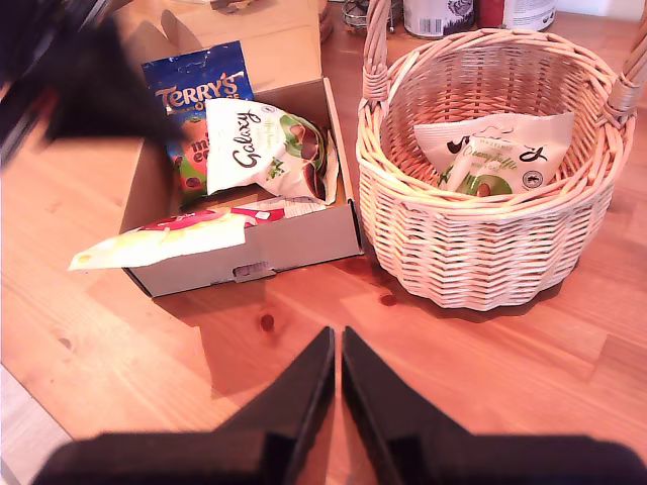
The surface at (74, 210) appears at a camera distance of 0.511 meters.
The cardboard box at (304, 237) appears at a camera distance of 0.374 meters.
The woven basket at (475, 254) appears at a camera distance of 0.290 meters.
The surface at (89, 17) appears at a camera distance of 0.257 meters.
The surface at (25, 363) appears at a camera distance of 0.388 meters.
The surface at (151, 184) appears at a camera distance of 0.439 meters.
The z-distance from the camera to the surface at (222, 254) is 0.373 meters.
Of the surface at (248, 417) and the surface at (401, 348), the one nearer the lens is the surface at (248, 417).
